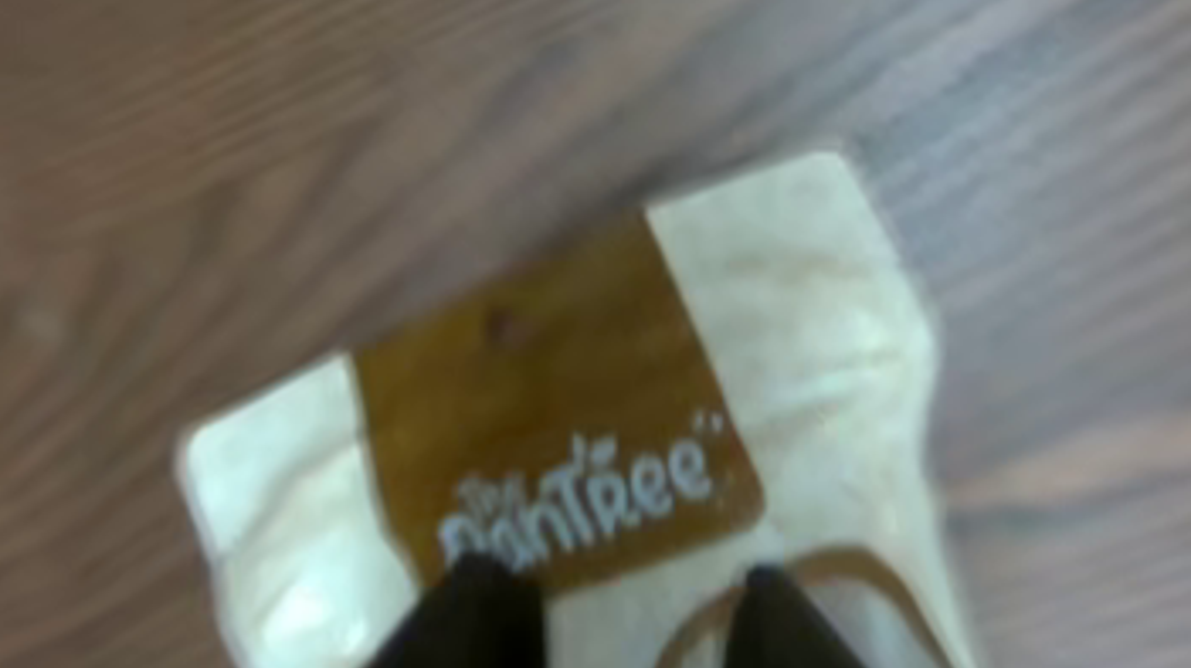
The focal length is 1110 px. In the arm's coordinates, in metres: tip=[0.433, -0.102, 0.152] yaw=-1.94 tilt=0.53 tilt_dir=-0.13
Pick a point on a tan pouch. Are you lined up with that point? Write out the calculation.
Tan pouch: pixel (622, 408)
Spot straight below the gripper: (701, 443)
Offset right in the picture ≈ -0.015 m
Offset up in the picture ≈ 0.006 m
Picture right, in the arm's axes = (cos(yaw), sin(yaw)) = (cos(-1.94), sin(-1.94)) = (-0.361, -0.933)
Picture up, in the arm's axes = (-sin(yaw), cos(yaw)) = (0.933, -0.361)
Move = offset right × picture right + offset up × picture up = -0.015 × (-0.361, -0.933) + 0.006 × (0.933, -0.361) = (0.011, 0.012) m
Goal = tip + move = (0.433, -0.102) + (0.011, 0.012) = (0.444, -0.090) m
Length of the move = √(0.011² + 0.012²) = 0.016 m
Lined up (within 0.02 m)? 0.016 < 0.02, so yes
